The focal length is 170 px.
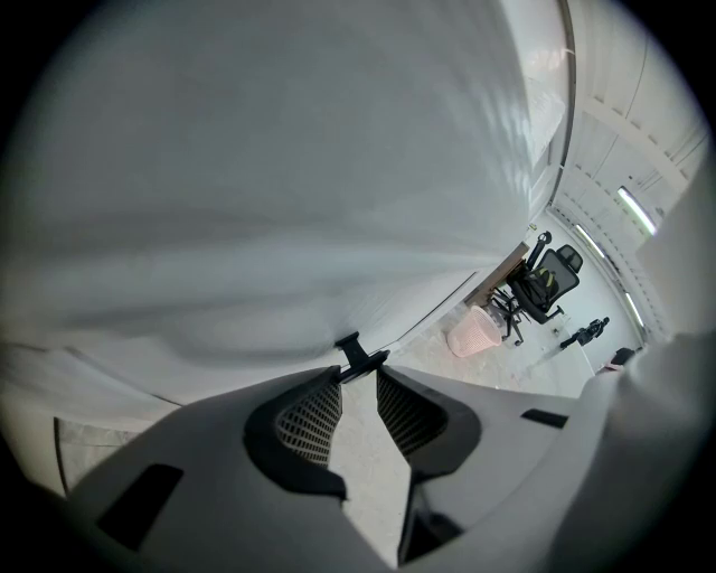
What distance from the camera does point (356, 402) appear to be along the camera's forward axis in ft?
1.819

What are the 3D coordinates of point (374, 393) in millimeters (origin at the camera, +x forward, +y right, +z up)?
(601, 66, -417)

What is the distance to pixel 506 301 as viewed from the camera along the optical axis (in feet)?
6.236

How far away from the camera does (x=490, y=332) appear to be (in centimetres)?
89.9

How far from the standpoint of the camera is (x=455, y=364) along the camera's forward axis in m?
0.891

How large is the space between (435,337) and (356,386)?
0.626m

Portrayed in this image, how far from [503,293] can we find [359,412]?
2566mm

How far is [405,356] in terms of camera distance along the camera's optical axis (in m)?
0.795

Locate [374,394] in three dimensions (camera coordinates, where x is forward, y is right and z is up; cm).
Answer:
(59.8, 6.6, -42.0)

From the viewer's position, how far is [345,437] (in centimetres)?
46.1

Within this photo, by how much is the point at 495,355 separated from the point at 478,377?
1.431 feet

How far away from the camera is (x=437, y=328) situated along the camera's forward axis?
104.8cm

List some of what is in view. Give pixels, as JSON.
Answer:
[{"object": "small black drawer handle", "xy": [358, 357]}]

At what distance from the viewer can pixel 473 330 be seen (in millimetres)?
823
